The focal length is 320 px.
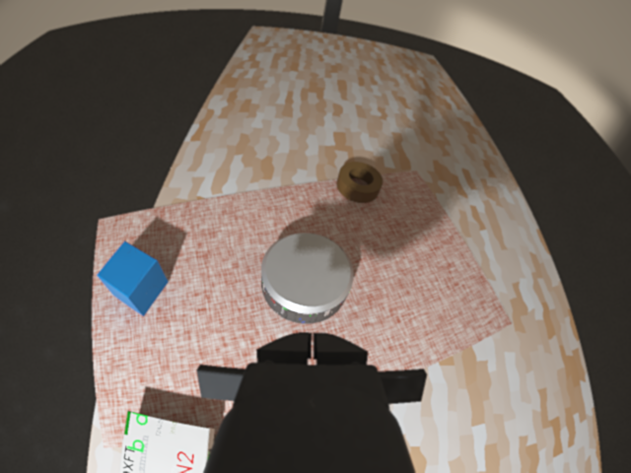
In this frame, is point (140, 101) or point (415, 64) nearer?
point (415, 64)

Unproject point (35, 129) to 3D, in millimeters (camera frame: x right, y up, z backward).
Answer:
(-2067, 791, -1596)

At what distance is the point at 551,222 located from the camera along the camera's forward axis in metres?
1.720

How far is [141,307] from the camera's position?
10.01 inches

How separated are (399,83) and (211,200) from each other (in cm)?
51.8

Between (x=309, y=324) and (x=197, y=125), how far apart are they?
347mm

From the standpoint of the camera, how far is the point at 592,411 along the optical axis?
24.7 centimetres

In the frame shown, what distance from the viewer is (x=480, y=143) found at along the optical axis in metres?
0.540

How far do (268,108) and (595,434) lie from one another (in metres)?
0.683

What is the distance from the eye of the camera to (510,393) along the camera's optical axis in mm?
263

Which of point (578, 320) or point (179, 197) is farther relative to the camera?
point (578, 320)

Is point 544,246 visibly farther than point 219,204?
Yes

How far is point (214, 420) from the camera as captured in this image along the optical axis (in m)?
0.222

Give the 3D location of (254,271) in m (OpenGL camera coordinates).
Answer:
(-0.061, -0.035, -0.312)

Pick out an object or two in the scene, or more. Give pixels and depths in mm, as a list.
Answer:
- can (306, 277): 276 mm
- block (133, 278): 240 mm

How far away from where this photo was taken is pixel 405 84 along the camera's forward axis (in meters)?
0.642

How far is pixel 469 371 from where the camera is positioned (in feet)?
0.904

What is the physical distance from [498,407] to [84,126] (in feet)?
7.931
